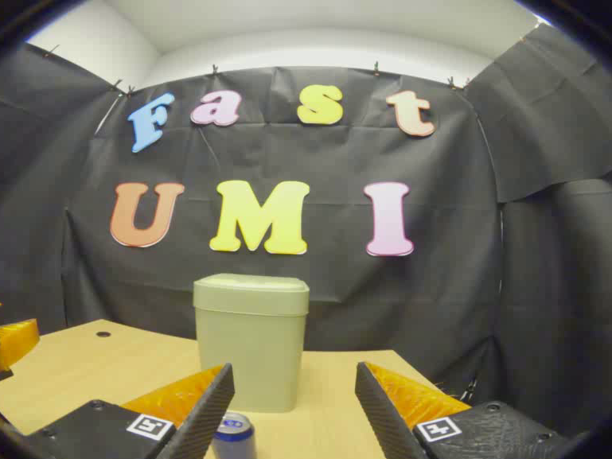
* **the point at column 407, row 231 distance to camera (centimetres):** 82.8
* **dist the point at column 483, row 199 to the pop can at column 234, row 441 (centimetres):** 107.6
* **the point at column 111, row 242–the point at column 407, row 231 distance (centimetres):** 112.2
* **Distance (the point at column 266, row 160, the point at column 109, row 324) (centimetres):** 97.3
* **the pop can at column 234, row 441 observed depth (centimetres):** 18.4
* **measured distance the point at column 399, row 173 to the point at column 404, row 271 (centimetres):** 40.7
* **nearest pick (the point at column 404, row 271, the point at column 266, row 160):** point at column 404, row 271
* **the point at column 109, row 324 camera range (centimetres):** 70.7
